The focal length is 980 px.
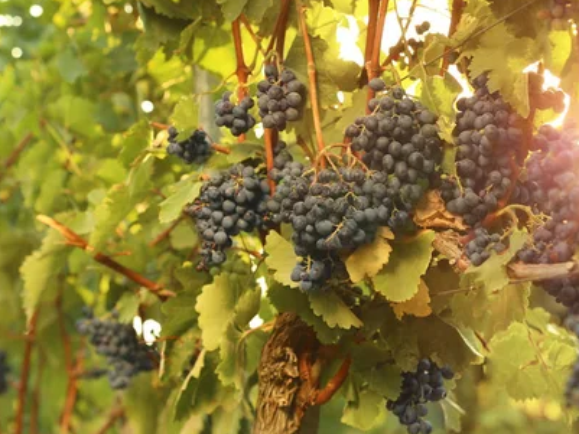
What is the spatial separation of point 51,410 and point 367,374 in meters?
1.97

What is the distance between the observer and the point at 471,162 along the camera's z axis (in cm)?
96

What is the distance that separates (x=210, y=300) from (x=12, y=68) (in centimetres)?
128

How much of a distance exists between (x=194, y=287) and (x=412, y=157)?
0.53 meters

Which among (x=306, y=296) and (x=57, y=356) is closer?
(x=306, y=296)

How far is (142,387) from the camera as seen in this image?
6.01 feet

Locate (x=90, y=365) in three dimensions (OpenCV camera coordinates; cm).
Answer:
(-56, 42, 272)

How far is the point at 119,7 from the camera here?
1.97 m

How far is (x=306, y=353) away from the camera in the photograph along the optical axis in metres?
1.18

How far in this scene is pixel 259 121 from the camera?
1.19 m

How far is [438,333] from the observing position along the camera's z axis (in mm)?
1124

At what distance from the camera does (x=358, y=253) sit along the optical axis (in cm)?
101

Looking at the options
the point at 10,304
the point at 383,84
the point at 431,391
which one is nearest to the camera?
the point at 383,84

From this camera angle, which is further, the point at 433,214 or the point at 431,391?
the point at 431,391

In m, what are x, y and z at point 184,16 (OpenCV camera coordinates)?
(-0.15, -0.28, 1.36)

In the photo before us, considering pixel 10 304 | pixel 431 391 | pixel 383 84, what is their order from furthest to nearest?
pixel 10 304 > pixel 431 391 > pixel 383 84

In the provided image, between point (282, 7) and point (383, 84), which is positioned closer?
point (383, 84)

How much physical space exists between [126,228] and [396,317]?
27.4 inches

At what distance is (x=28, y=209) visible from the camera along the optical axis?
225 cm

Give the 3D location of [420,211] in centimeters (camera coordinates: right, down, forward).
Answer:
(14, -1, 102)

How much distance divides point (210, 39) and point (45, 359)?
1.29m

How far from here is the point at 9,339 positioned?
2.39m

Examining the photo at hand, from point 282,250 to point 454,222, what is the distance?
0.63 ft
